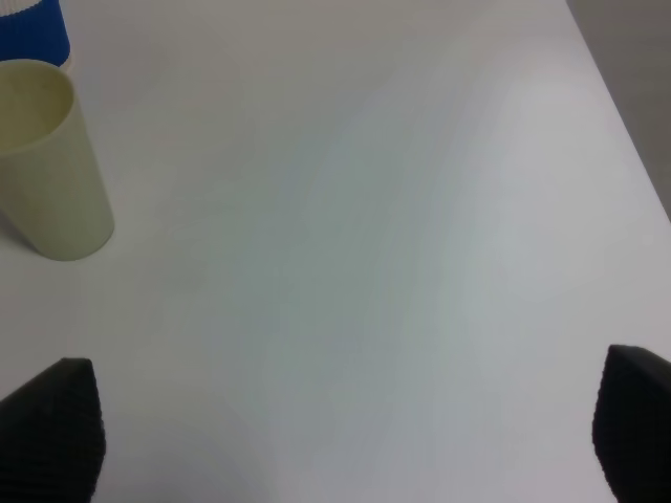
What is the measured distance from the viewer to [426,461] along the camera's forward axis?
1.070 feet

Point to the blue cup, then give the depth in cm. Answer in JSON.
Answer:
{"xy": [31, 25], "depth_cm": 43.3}

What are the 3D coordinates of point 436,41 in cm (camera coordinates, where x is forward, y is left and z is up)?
(55.3, -9.0, 18.6)

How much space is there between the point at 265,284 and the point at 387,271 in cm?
7.7

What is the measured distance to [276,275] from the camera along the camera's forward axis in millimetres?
396

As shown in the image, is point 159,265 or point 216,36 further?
point 216,36

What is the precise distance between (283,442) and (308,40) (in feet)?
1.17

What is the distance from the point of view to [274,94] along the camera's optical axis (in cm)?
50.2

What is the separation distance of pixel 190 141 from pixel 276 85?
9.1cm

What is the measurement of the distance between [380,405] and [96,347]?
164 millimetres

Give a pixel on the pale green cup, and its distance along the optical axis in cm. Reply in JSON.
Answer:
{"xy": [47, 157], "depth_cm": 32.1}

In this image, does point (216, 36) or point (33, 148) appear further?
point (216, 36)

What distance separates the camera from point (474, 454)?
329mm

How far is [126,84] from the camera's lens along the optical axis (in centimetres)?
50.2

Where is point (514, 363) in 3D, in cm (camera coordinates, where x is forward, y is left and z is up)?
(36.3, -10.4, -6.2)

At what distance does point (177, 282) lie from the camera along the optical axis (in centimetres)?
39.1

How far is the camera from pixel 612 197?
44.5 centimetres

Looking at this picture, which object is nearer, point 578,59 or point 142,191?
point 142,191

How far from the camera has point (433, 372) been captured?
0.36m
